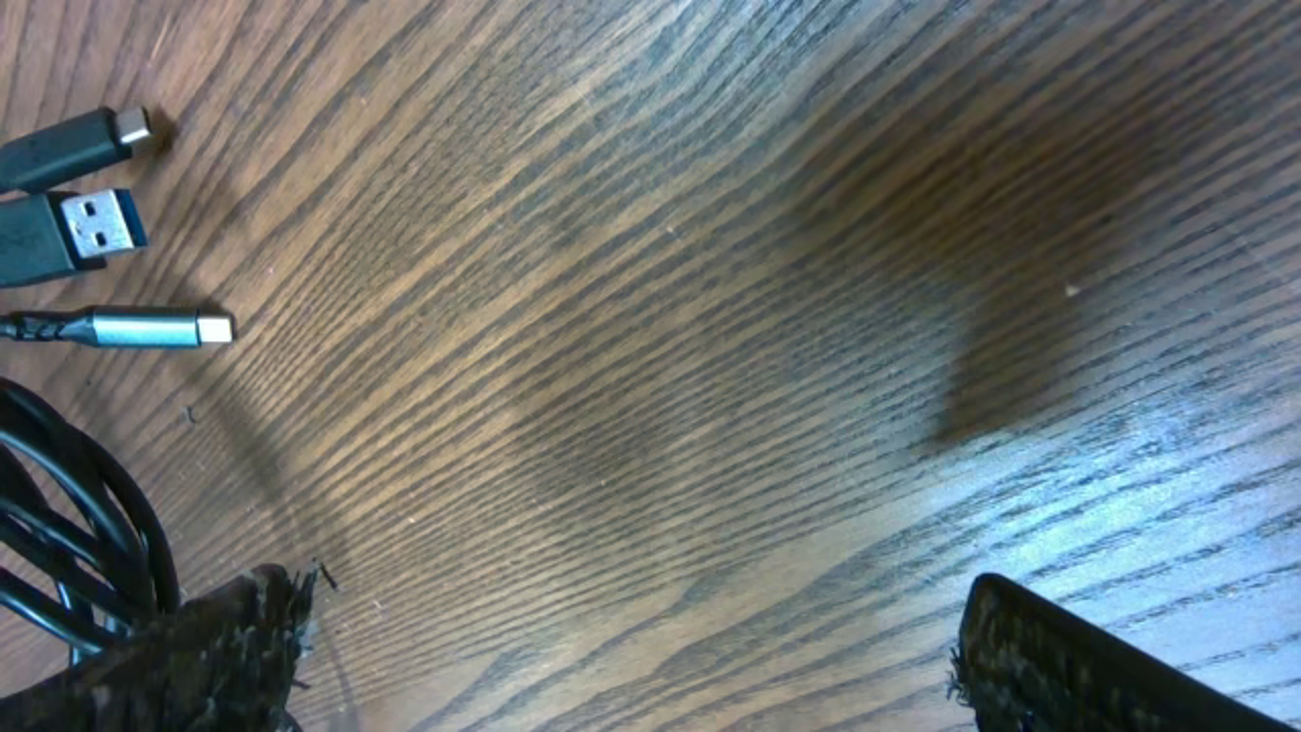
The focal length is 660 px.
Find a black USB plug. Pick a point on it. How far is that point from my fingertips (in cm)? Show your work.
Where the fingertips would meet: at (643, 605), depth ≈ 9.5 cm
Black USB plug: at (66, 230), depth ≈ 16.1 cm
Ahead = object depth - fingertip depth = 16.1 - 9.5 = 6.6 cm
Right of the fingertips ≈ -14.2 cm
Down from the fingertips ≈ -6.7 cm
Distance = √(ahead² + right² + down²) = √(6.6² + (-14.2)² + (-6.7)²) = 17.0 cm
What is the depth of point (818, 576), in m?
0.137
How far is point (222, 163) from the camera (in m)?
0.148
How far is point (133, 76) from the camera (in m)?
0.147
